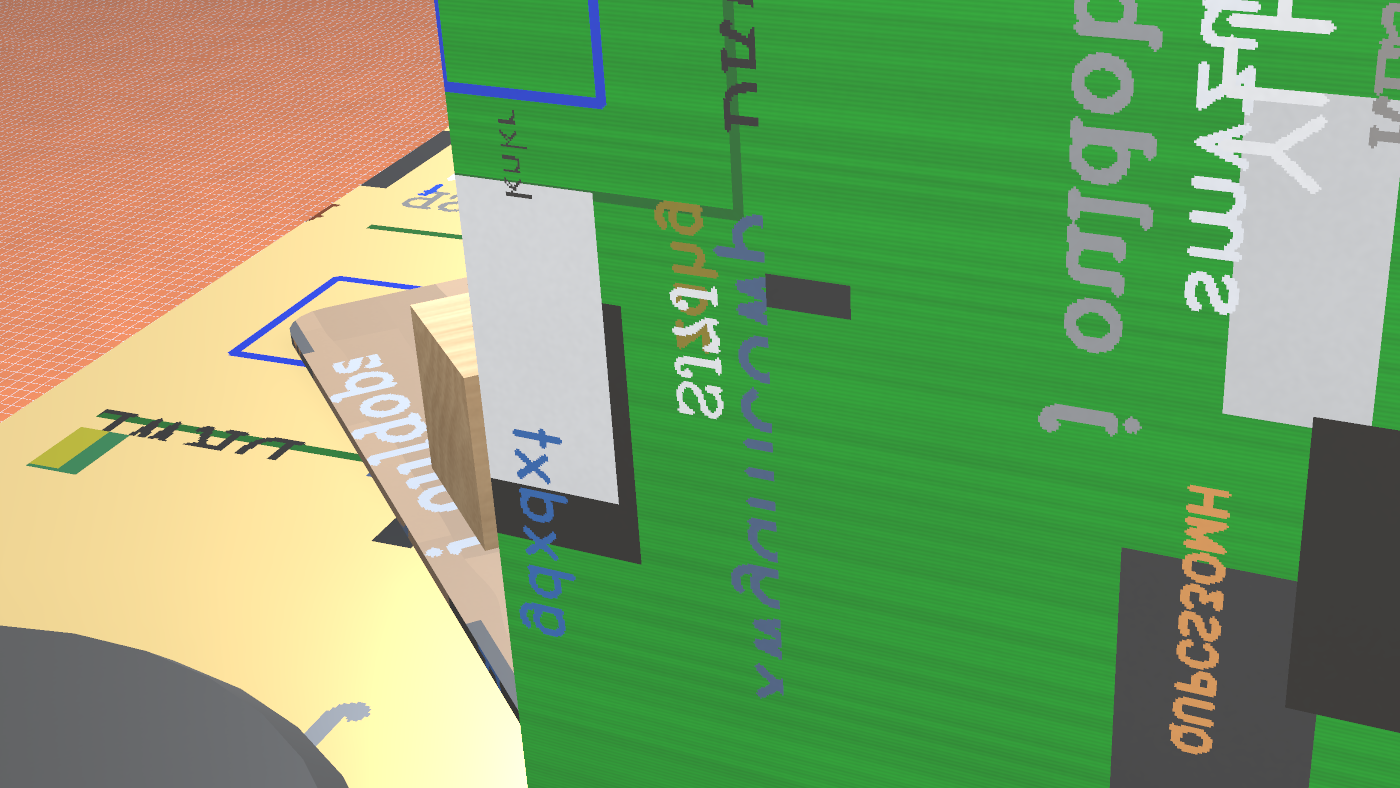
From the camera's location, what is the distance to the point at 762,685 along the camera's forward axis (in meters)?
0.19

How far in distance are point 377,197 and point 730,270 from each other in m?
0.35

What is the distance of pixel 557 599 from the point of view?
20.0cm

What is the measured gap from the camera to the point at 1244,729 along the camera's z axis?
169 mm

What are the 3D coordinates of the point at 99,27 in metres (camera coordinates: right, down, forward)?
(-0.895, -0.546, 2.927)

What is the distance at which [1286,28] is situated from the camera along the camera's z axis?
142 mm

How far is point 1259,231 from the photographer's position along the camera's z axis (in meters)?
0.15

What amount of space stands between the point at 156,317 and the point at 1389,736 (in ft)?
6.22

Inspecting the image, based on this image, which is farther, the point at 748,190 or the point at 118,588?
the point at 118,588

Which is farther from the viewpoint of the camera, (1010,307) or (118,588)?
(118,588)

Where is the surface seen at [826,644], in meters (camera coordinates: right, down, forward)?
(0.012, 0.024, 0.186)

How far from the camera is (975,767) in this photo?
18.4 cm

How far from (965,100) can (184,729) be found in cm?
16.9

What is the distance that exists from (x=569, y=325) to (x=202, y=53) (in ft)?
8.94

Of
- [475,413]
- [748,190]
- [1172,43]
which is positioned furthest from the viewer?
[475,413]

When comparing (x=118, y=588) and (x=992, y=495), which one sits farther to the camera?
(x=118, y=588)

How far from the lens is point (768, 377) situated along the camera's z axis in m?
0.18

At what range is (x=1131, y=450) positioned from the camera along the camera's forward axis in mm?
162

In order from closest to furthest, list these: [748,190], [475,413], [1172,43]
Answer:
[1172,43] → [748,190] → [475,413]

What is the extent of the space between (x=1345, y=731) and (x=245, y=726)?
0.539 ft

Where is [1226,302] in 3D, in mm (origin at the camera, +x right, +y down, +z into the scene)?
(41, -7, 153)

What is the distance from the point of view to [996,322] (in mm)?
163

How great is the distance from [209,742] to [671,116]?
0.473 feet
